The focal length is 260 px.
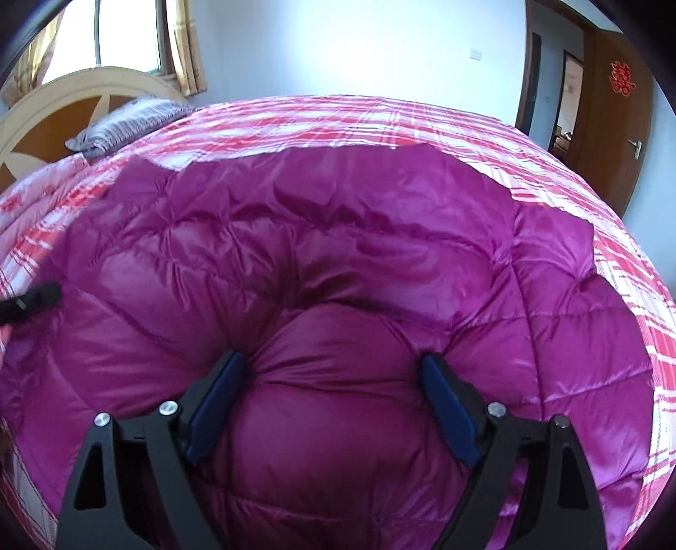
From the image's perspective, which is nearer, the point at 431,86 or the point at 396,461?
the point at 396,461

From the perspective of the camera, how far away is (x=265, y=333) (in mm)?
119

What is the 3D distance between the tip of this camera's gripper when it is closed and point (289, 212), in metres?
0.086

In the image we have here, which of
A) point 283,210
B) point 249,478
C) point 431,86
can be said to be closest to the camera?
point 249,478

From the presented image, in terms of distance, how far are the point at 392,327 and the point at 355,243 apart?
48 mm

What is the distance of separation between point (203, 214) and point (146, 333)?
8.5 centimetres

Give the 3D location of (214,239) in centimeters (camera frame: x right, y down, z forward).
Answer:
(-6.7, -2.9, 14.0)

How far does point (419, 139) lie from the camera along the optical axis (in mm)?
378

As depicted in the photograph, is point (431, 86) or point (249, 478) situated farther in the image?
point (431, 86)

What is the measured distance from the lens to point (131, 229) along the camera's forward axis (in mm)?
151

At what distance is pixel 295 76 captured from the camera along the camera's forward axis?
155.9cm

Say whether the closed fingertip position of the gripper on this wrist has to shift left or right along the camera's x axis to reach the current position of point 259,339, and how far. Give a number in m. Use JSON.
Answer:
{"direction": "left", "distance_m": 0.034}

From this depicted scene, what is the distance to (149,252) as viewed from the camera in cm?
13.7

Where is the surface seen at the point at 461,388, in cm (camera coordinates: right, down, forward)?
(4.6, 3.4, 7.8)

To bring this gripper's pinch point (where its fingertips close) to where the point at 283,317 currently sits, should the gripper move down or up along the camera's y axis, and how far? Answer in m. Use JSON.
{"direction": "up", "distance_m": 0.023}

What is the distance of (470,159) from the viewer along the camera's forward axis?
0.326m

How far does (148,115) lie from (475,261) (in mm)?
1398

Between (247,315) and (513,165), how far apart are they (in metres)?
0.493

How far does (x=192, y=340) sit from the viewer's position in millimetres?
110

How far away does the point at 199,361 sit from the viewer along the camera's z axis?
10.8cm

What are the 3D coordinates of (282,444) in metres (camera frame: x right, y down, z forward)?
(-0.016, 0.053, 0.077)

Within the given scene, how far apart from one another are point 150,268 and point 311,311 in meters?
0.101

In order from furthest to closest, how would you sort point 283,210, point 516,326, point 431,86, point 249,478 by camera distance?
point 431,86 → point 283,210 → point 516,326 → point 249,478

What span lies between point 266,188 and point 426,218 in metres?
0.095

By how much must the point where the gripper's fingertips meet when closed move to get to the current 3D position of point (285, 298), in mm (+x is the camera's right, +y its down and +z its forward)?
(-23, -32, 0)

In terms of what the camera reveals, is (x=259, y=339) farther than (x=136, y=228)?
No

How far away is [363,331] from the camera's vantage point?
0.111m
